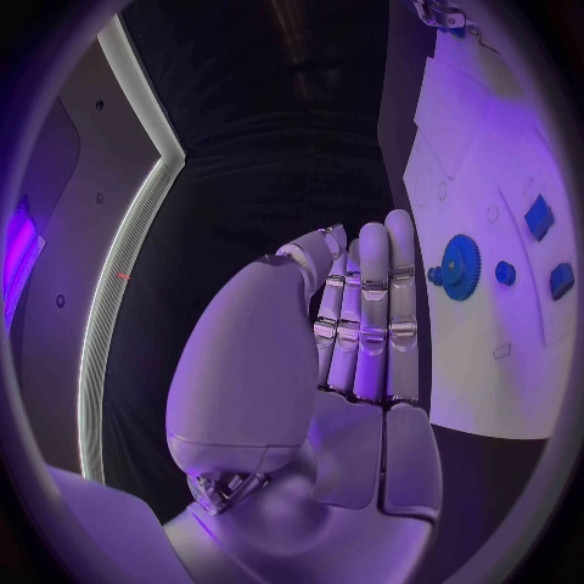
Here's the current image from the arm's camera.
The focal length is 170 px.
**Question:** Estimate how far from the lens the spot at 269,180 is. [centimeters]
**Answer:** 82 centimeters

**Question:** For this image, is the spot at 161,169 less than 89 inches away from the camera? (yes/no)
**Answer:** Yes

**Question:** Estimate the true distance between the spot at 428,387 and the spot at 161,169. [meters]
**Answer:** 1.76 meters

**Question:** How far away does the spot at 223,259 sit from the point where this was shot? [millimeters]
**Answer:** 750 millimeters

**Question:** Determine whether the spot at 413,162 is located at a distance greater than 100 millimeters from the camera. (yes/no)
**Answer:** Yes

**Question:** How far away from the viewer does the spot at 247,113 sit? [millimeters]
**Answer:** 832 millimeters

